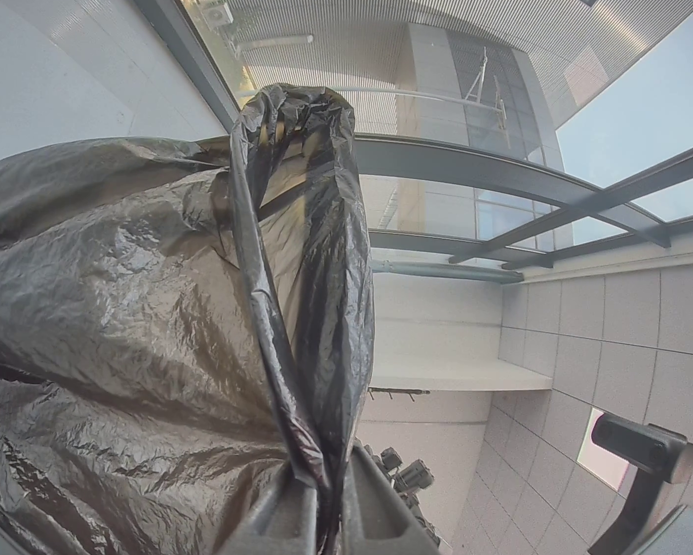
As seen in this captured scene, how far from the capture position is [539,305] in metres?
3.00

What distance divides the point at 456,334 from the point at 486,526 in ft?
10.47

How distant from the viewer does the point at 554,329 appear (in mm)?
2665

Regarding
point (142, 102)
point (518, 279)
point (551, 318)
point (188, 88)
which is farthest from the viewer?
point (518, 279)

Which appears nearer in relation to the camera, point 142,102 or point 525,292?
point 142,102

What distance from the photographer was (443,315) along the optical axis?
11.882 ft

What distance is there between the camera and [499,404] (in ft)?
11.31

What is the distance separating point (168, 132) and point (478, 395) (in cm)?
462.6

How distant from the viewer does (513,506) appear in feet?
7.80

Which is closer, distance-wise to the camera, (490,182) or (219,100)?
(219,100)

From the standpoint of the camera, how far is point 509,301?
3.64 m

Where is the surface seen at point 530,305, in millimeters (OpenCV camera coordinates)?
(2560, 316, 3166)

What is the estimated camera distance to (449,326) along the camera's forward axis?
360.9cm

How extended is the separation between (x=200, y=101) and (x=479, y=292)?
13.132 feet

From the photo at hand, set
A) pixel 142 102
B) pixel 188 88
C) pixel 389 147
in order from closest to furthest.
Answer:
pixel 142 102 < pixel 188 88 < pixel 389 147

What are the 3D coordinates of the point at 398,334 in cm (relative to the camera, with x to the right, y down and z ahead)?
(73.1, 77.7, 350.2)

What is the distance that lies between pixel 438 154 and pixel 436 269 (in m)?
2.46

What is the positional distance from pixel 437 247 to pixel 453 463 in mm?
3593

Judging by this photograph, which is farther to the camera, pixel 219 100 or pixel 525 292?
pixel 525 292

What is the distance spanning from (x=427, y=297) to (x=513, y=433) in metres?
2.38

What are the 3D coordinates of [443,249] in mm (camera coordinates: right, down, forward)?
(1052, -311, 2748)

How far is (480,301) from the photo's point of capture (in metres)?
3.71

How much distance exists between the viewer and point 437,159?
3.776 ft
